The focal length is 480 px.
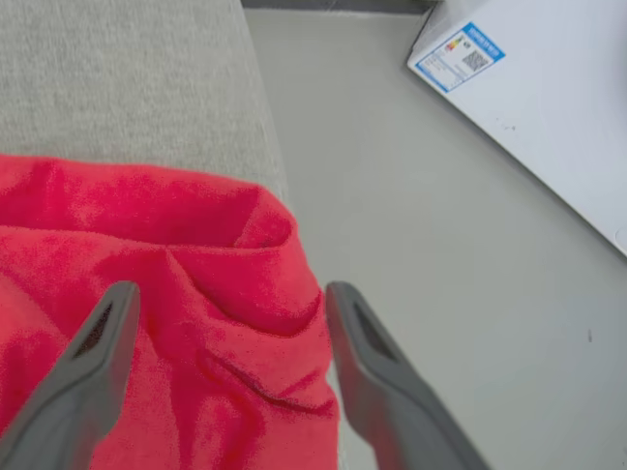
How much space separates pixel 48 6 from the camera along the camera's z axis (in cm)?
20.4

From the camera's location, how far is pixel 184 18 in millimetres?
245

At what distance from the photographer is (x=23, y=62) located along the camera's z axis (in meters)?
0.189

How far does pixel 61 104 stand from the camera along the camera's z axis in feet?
0.632

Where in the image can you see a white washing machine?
(575, 137)

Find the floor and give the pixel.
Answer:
(478, 428)

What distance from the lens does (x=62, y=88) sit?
19.6 cm

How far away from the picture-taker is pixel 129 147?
0.668ft

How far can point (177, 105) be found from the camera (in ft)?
0.724
